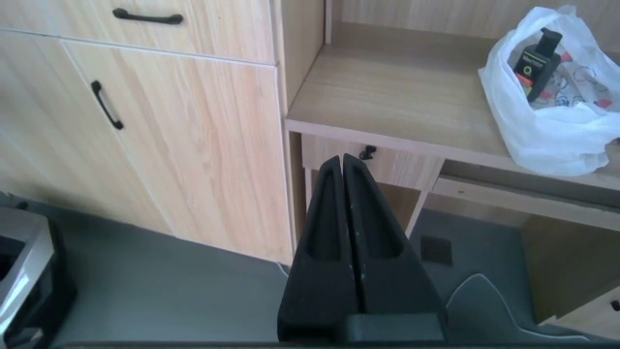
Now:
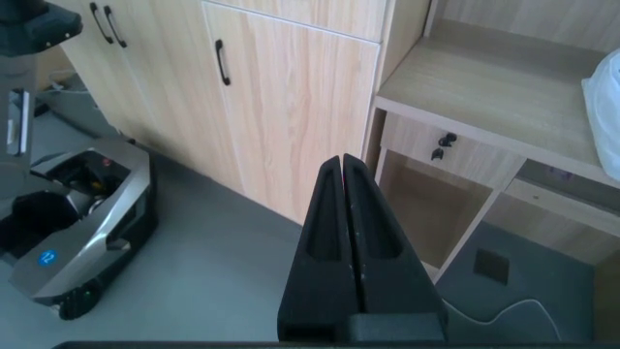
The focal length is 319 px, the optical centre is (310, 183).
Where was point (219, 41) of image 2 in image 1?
[95, 82]
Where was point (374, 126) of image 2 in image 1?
[291, 149]
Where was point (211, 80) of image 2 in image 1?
[100, 126]
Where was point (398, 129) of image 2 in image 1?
[317, 149]
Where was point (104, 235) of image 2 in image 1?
[1, 331]
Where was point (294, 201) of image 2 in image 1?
[228, 233]
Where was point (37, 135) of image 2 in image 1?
out of view
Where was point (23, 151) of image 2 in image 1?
out of view
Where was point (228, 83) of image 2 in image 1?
[120, 127]
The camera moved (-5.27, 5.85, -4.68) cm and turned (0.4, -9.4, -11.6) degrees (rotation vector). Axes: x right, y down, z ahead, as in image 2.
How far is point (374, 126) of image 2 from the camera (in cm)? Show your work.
In image 1: (291, 149)
Lens distortion: small
Without the rotation = (291, 149) rotated by (-0.4, 9.4, 11.6) degrees = (350, 153)
Shift in y = 153 - 126 = 27 px
Pixels from centre = 153 - 183 = -30 px
Depth = (focal length * move down - pixels from centre * move ahead) / shift = (319 * 5.85 - (-30) * (-4.68)) / 27 = (1866.15 - 140.4) / 27 = 1725.75 / 27 = 63.9 cm
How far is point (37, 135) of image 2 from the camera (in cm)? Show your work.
In image 1: out of view, so can't triangulate
Depth ≈ 125.5 cm
